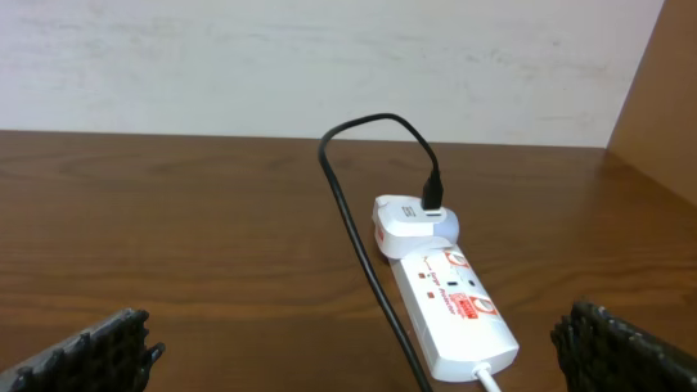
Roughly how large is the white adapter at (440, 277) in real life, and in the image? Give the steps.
Actual size ≈ 15.6 cm
Edge pixels: (407, 197), (482, 377)
Size in the image = √((482 - 407)² + (377 - 197)²) = 195 px
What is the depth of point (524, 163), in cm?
60.9
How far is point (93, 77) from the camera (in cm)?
54.5
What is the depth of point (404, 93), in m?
0.618
